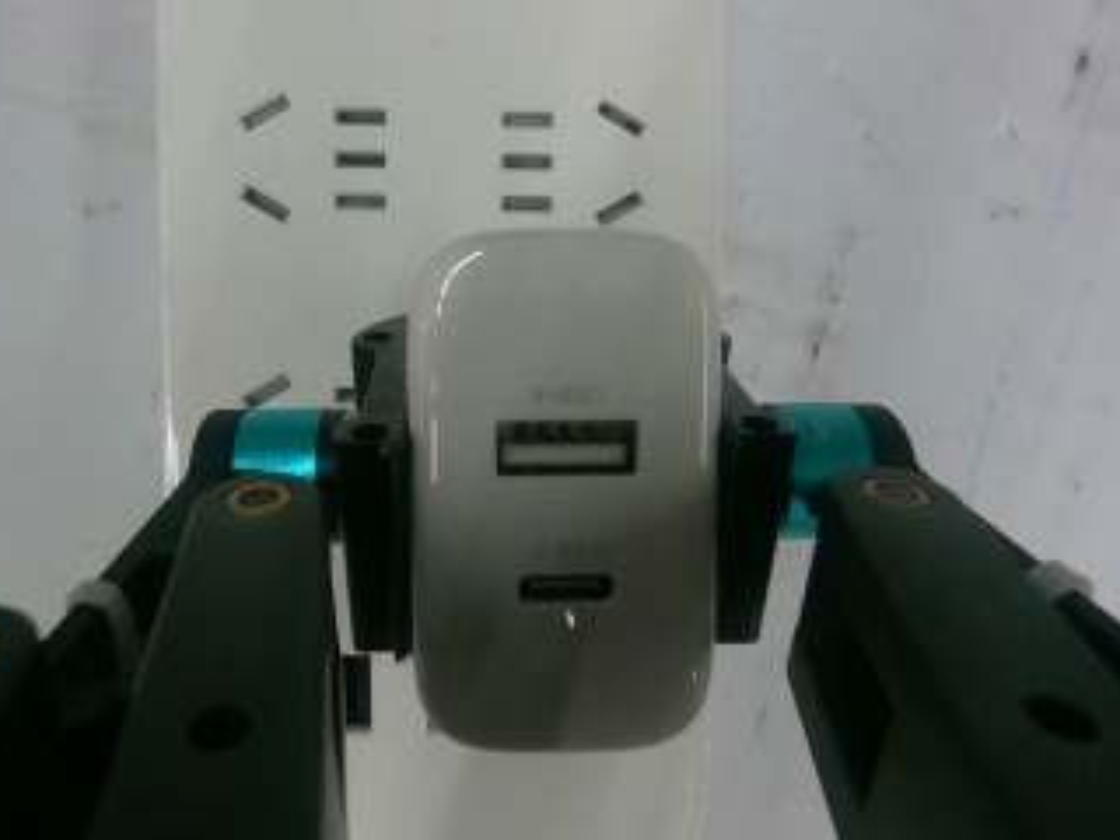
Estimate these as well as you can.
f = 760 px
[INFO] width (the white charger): 3.5 cm
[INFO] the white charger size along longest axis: 6.1 cm
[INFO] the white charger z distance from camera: 8.8 cm
